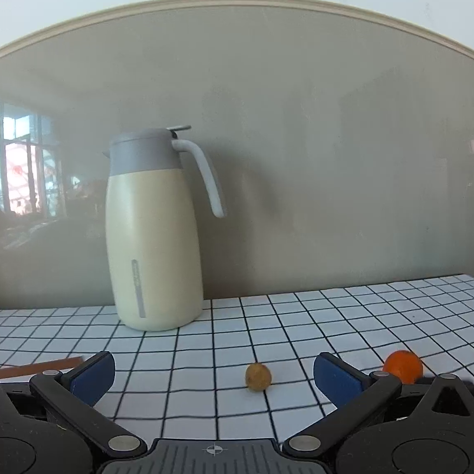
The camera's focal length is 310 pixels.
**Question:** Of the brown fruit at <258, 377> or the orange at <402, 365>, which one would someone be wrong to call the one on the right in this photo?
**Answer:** the brown fruit

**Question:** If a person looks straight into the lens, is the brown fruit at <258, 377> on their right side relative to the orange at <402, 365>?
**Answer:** yes

